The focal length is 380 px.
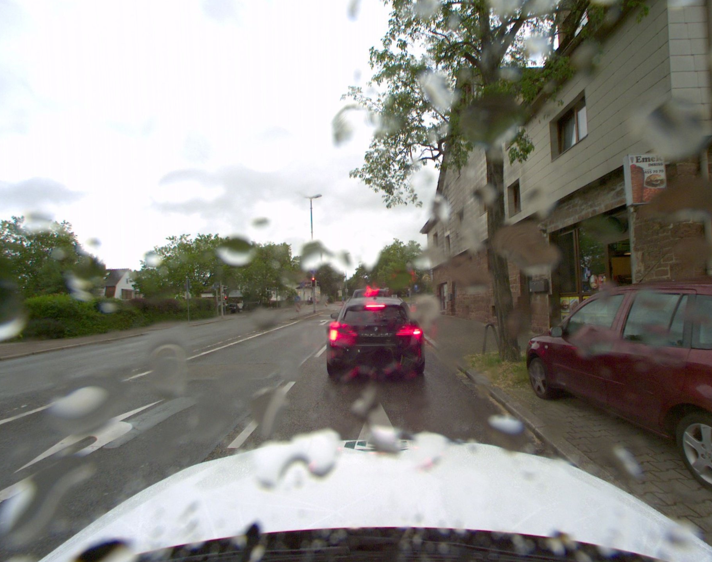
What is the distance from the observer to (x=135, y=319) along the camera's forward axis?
2409cm

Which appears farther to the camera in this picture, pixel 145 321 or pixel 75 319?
pixel 145 321

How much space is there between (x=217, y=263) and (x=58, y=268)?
17907 millimetres

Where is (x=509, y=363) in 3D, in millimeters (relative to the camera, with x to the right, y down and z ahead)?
(2727, 1440, 6607)

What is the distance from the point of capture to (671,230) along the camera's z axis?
661 centimetres

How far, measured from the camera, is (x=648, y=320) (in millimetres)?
3418

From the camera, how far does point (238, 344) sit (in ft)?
41.7

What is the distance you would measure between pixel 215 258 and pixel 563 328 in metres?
57.1

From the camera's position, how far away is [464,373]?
7075 mm

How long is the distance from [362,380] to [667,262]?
5865mm

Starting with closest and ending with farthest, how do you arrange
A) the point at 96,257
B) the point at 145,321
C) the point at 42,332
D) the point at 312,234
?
1. the point at 42,332
2. the point at 145,321
3. the point at 312,234
4. the point at 96,257

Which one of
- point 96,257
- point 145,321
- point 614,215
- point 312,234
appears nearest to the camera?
point 614,215

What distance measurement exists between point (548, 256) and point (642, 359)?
28.1 ft

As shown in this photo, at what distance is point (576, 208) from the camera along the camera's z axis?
950 cm

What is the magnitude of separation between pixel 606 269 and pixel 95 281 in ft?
158

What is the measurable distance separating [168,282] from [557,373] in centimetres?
5519

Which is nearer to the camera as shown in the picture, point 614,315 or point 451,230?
point 614,315

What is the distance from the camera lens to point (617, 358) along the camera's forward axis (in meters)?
3.41

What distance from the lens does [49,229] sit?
56.0m

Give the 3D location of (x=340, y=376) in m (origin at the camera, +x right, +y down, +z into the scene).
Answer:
(-0.27, 1.65, 6.61)

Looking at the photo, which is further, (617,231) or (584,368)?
(617,231)

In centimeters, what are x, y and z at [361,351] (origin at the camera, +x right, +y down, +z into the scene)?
(11, 123, 663)

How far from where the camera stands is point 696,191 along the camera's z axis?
6414mm
